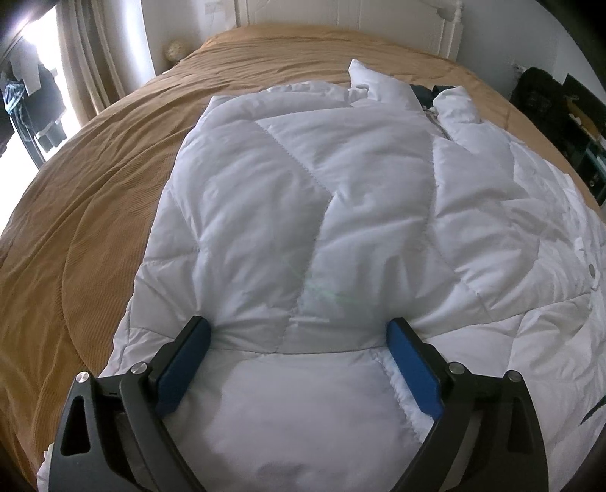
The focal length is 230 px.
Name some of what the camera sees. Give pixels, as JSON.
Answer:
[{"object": "blurred jacket", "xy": [341, 197]}, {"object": "tan bed", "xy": [95, 182]}]

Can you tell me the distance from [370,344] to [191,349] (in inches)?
3.44

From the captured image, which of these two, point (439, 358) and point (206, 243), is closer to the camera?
point (439, 358)

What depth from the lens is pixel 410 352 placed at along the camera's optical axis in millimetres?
81

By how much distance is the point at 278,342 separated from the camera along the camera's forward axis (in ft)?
0.349

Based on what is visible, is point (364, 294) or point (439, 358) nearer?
point (439, 358)

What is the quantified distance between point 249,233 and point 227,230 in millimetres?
12

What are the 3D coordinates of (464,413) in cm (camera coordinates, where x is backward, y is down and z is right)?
(-3.9, 4.5, 4.6)

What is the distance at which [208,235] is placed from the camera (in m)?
0.116

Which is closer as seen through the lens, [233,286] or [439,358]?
[439,358]

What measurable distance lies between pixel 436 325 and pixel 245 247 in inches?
4.28

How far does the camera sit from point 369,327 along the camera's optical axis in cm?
10.9

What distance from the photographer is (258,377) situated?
96 millimetres

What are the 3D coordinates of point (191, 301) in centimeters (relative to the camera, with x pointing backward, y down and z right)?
(-11.0, 2.6, -5.5)

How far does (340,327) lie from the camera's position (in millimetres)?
108

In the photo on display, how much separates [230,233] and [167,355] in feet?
0.219

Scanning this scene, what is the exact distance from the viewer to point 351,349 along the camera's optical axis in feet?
0.360

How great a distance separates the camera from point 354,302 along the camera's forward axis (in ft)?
0.354
